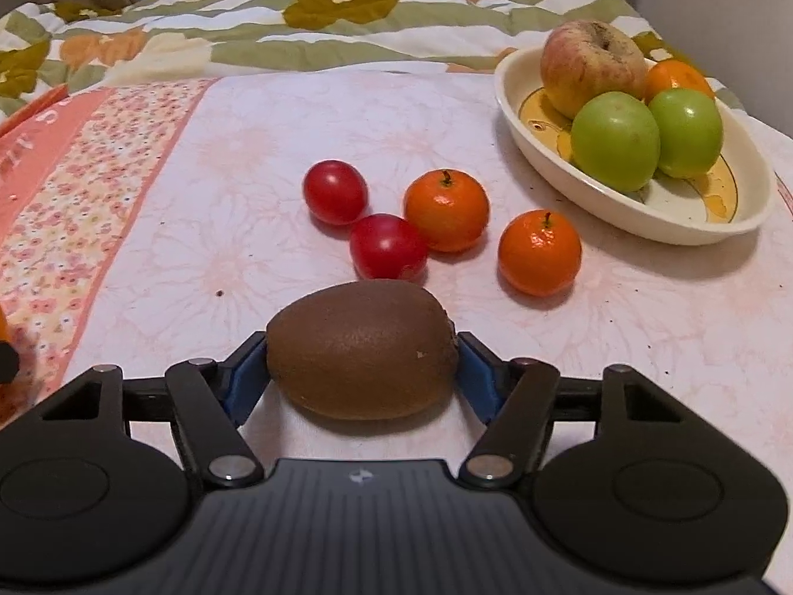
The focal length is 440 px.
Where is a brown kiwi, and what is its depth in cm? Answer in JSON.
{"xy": [362, 349], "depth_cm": 11.7}
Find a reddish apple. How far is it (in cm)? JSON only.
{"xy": [591, 66], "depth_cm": 21.3}
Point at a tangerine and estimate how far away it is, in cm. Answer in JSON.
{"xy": [678, 77], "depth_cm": 22.5}
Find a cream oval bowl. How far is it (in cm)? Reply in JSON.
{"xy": [705, 227], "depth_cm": 15.3}
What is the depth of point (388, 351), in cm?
11.7
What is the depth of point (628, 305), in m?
0.171
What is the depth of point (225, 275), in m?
0.198
